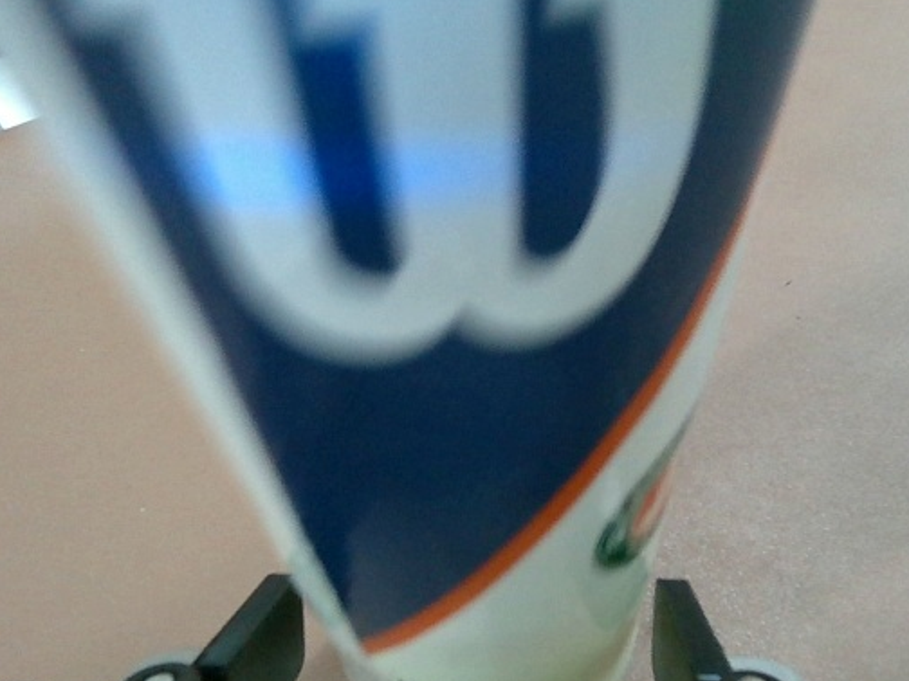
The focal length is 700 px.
In the image from the wrist camera, what shift lines the gripper up on the can? Answer: left 0.001 metres, then up 0.090 metres
